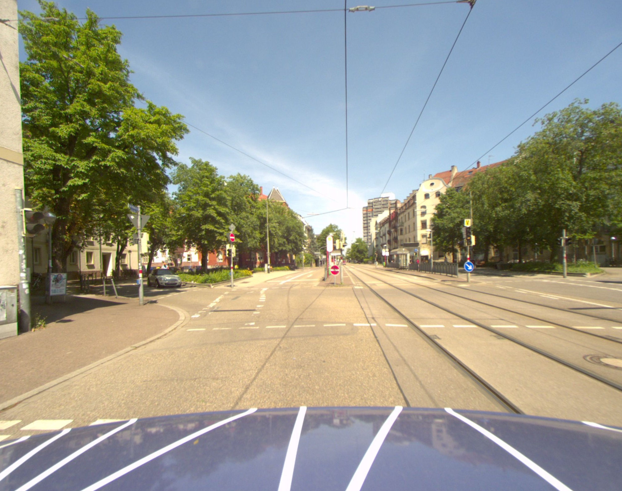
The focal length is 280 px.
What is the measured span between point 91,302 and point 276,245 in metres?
35.3

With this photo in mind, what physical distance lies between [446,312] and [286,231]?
45956mm

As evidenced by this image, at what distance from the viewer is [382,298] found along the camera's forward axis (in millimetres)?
12433

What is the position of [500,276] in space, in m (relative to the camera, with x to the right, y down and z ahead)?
(16.75, 2.86, 25.41)

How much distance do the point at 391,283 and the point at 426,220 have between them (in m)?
53.0

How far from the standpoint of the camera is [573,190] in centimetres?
2135

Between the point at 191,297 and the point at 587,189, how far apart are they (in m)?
28.0

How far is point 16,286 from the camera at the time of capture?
6.15 m

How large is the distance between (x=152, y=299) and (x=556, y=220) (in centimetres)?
2990

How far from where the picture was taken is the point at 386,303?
1076 centimetres

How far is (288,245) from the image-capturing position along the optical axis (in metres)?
52.9

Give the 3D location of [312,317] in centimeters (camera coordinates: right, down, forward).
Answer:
(3, 219, 835)

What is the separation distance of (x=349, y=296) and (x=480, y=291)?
6.62m

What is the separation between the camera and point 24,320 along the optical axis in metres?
6.09

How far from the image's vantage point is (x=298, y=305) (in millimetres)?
11092

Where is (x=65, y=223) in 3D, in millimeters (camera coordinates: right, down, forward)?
(-12607, -1118, 14259)

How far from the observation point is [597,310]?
8.37 metres

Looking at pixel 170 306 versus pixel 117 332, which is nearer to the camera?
pixel 117 332

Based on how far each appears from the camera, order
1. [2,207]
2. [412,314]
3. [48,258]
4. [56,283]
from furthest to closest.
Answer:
[48,258], [56,283], [412,314], [2,207]

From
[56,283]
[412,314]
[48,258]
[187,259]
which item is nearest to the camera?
[412,314]

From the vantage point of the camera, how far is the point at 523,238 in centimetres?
2879

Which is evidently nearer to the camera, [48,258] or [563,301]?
[563,301]

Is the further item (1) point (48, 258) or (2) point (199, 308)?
(1) point (48, 258)
